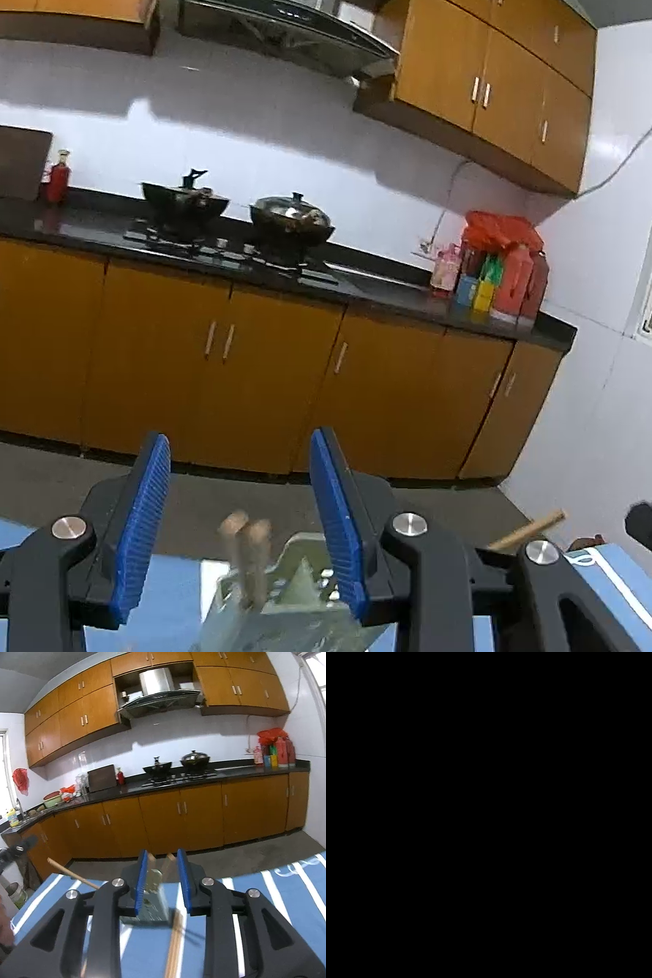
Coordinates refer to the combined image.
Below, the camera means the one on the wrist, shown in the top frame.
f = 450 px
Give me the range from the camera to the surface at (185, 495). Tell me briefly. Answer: Roughly 1.39 m.
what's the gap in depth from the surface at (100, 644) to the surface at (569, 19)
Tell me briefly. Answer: Looks like 1.39 m.
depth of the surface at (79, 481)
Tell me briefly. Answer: I'd estimate 1.24 m.
